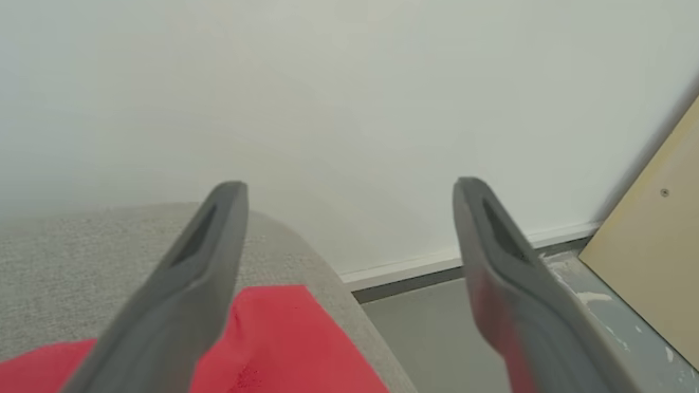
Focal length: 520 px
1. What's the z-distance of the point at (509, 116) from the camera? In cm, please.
60.0 cm.
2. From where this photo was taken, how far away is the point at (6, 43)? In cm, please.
33.4 cm.
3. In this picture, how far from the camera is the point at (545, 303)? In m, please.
0.080 m.
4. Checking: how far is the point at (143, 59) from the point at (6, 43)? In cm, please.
8.3 cm.
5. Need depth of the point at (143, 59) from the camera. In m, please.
0.379 m.
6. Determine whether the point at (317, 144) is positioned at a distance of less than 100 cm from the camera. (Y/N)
Y.
